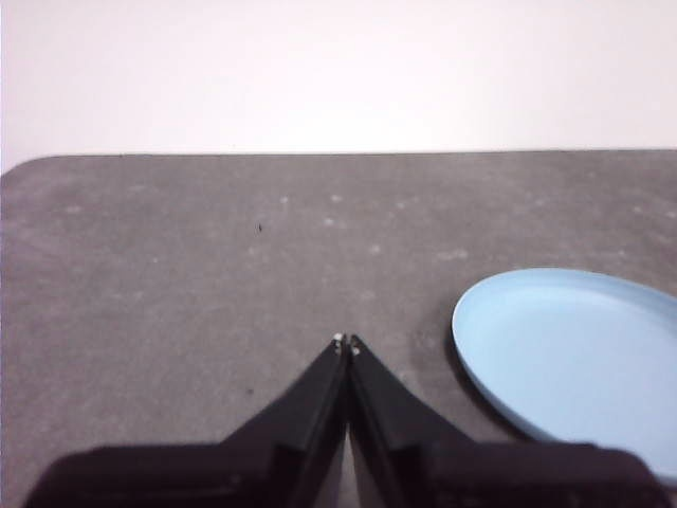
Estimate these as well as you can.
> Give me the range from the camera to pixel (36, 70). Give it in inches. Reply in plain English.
Around 26.4 inches.
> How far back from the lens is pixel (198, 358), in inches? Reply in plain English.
The camera is 13.2 inches from pixel (198, 358).
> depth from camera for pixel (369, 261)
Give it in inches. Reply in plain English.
About 18.6 inches.
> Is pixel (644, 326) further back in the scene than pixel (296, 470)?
yep
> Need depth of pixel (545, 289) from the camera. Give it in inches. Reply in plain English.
It's roughly 16.1 inches from the lens.
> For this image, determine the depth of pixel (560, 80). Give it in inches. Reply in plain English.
It's 30.9 inches away.
